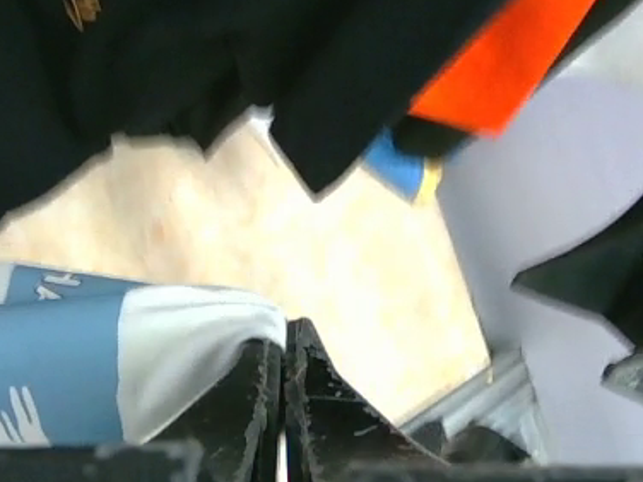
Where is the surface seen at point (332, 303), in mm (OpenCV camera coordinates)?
(11, 68, 730)

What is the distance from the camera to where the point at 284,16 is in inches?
14.89

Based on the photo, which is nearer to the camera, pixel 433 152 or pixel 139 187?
pixel 433 152

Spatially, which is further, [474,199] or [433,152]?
[474,199]

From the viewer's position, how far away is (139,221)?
59.0cm

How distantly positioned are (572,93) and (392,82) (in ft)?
1.685

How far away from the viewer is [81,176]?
1.839ft

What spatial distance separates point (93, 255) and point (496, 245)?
1.818 feet

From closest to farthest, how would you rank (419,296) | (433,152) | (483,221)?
(433,152) → (419,296) → (483,221)

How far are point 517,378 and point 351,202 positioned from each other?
35.9 centimetres

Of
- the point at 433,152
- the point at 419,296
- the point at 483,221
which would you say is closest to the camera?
the point at 433,152

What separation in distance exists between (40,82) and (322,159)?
24.5cm

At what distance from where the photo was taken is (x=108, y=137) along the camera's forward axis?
0.564 meters

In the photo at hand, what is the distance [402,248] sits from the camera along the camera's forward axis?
83.3 centimetres

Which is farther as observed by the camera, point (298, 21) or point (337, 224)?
point (337, 224)

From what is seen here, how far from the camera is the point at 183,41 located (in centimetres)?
41.6

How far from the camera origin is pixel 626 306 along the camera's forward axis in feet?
1.417

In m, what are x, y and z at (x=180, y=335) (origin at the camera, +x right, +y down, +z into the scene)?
(-0.041, 0.028, 0.193)

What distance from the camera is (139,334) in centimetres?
19.2

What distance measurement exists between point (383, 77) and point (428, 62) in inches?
1.06

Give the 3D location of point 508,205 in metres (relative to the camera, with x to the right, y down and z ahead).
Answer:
(0.243, -0.046, 0.887)

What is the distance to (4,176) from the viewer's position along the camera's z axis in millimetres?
506

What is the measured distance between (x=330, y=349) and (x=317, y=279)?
76mm
